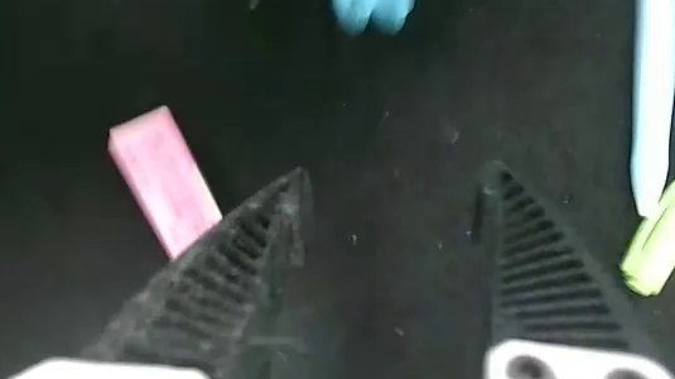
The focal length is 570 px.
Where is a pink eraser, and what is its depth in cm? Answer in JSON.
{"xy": [163, 195], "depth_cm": 16.1}
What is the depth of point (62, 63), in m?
0.16
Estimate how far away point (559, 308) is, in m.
0.09
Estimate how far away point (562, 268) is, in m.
0.10
